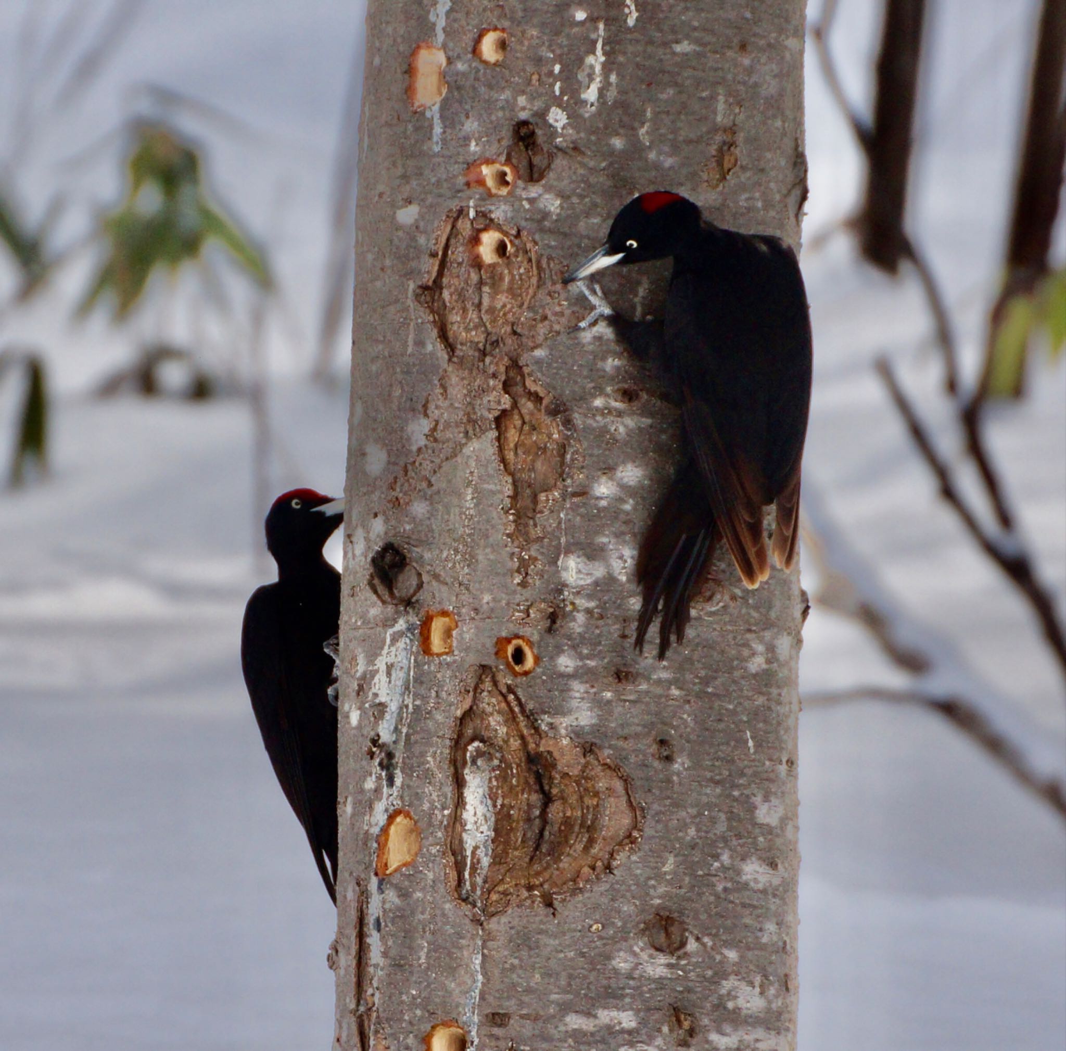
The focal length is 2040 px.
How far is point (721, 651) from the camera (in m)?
1.874
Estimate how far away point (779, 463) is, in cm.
190.8
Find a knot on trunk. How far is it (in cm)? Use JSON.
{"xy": [529, 806], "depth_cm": 184.3}
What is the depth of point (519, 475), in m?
1.883
